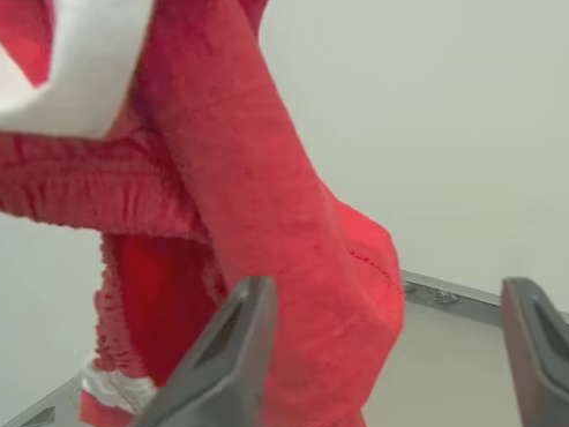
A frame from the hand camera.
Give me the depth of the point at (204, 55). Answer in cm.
The point at (204, 55) appears at a camera distance of 13 cm.

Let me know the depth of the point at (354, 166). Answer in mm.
The point at (354, 166) is at a depth of 945 mm.

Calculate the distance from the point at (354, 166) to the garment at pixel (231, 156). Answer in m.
The vector from the point at (354, 166) to the garment at pixel (231, 156) has a length of 0.83 m.

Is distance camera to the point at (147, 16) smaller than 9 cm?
No.

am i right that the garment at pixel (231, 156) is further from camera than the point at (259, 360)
Yes.

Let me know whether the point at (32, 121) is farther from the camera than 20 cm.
No.

